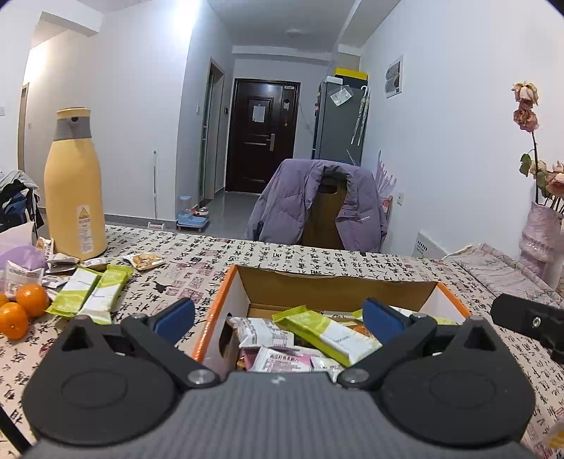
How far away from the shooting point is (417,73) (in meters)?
1.464

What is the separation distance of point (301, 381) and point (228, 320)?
247 millimetres

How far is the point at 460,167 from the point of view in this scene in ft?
3.555

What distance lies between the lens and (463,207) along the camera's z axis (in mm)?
1063

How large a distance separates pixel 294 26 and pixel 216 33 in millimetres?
1089

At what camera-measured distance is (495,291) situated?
1.527 ft

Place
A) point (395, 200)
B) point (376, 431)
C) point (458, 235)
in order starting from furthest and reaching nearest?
1. point (395, 200)
2. point (458, 235)
3. point (376, 431)

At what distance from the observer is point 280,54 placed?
148.13 inches

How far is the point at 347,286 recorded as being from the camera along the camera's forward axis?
0.376m

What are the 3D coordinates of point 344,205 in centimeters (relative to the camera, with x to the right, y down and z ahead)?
(29.3, -13.5, 115.8)

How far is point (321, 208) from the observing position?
119.2cm

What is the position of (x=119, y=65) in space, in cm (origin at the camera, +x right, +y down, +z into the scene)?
(-178.6, -189.7, 208.3)

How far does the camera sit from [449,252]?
115.2 cm

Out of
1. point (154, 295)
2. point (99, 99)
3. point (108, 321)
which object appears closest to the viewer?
point (108, 321)

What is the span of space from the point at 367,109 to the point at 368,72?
531 mm

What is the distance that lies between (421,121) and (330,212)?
1.039 m

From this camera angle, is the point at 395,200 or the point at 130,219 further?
the point at 130,219

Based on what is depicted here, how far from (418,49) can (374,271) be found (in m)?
1.862

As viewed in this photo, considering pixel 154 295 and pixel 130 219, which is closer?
pixel 154 295

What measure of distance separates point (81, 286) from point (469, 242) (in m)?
1.378

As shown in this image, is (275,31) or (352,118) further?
(275,31)

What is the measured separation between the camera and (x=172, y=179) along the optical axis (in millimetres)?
2569

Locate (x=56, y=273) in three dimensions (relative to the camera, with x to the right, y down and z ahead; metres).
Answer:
(-0.405, 0.068, 0.347)
